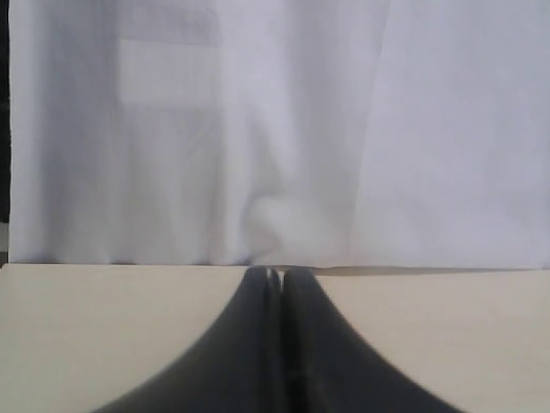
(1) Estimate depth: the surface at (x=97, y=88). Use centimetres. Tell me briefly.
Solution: Around 58.1 cm.
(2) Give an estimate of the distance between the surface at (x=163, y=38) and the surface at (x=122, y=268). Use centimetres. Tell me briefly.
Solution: Around 28.0 cm.
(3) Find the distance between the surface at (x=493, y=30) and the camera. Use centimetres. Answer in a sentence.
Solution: I'd estimate 60.9 cm.
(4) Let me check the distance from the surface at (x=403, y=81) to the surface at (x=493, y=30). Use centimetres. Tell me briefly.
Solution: Looks like 12.2 cm.
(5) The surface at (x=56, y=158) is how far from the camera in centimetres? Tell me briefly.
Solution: Approximately 60.2 cm.
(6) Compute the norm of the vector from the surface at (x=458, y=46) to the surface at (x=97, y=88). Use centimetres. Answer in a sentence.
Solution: I'd say 42.2 cm.
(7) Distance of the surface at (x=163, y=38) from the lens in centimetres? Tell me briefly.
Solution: Close to 56.8 cm.
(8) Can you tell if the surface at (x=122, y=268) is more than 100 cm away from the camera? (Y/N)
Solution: N.
